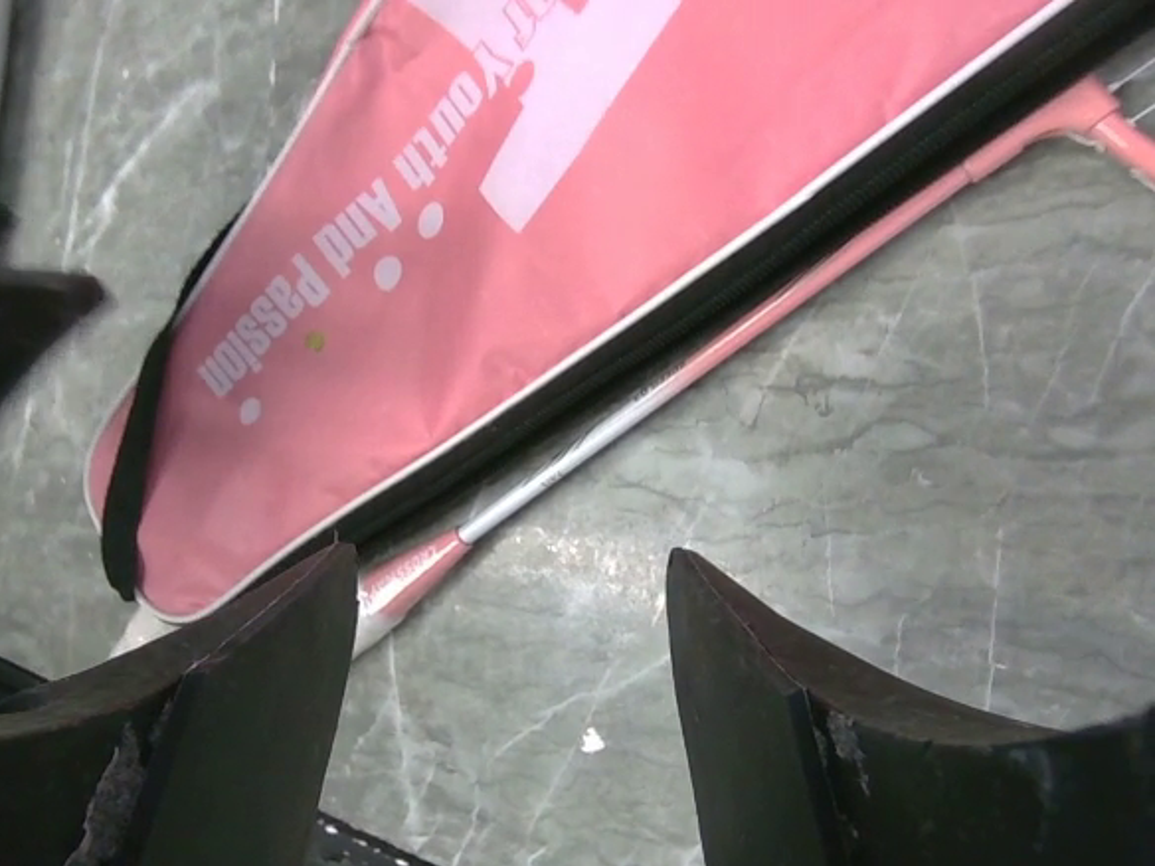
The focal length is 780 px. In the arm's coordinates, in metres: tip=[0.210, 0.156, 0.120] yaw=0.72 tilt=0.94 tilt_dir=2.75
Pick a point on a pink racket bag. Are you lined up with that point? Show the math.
Pink racket bag: at (519, 196)
Going straight down, the gripper lands at: (704, 511)
Offset right in the picture ≈ -0.044 m
Offset up in the picture ≈ 0.093 m
Picture right, in the arm's axes = (cos(yaw), sin(yaw)) = (cos(0.72), sin(0.72)) = (0.752, 0.659)
Picture up, in the arm's axes = (-sin(yaw), cos(yaw)) = (-0.659, 0.752)
Move = offset right × picture right + offset up × picture up = -0.044 × (0.752, 0.659) + 0.093 × (-0.659, 0.752) = (-0.094, 0.041) m
Target = tip + move = (0.210, 0.156) + (-0.094, 0.041) = (0.116, 0.197) m
Length of the move = √((-0.094)² + 0.041²) = 0.103 m
Lined up (within 0.02 m)? 0.103 ≥ 0.02, so no
